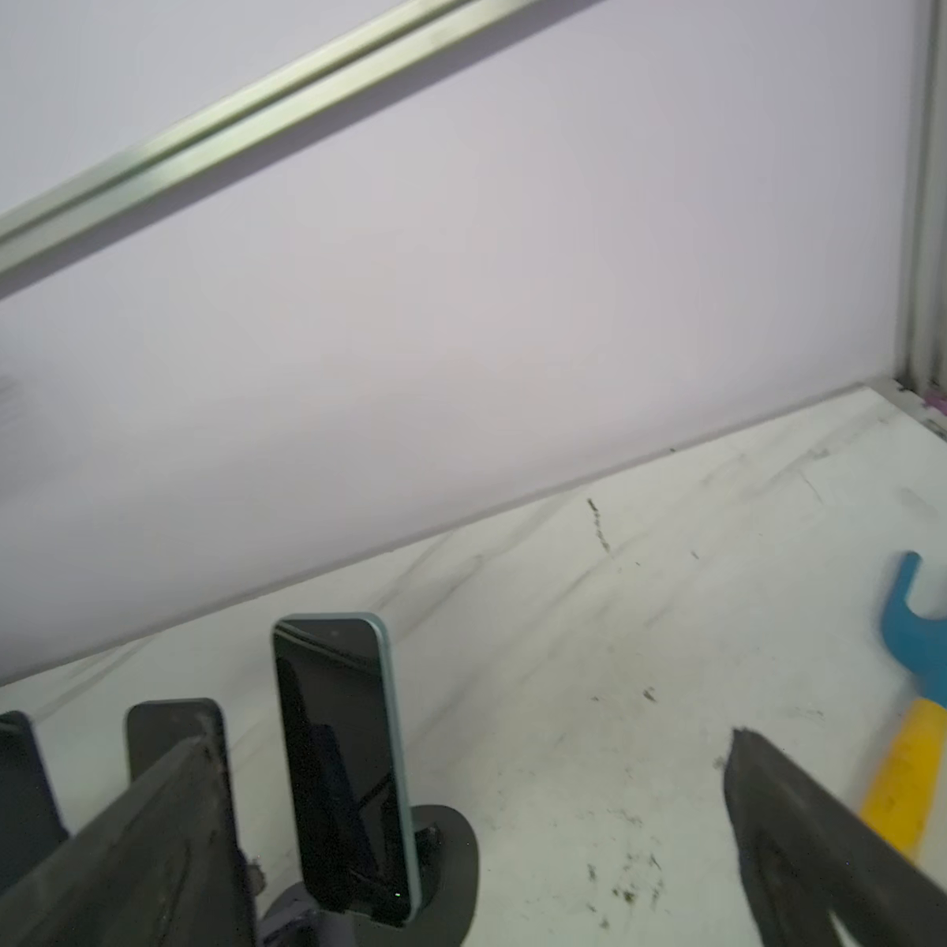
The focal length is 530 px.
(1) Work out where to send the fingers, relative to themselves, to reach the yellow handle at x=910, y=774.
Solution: right: 219 millimetres, down: 157 millimetres, forward: 109 millimetres
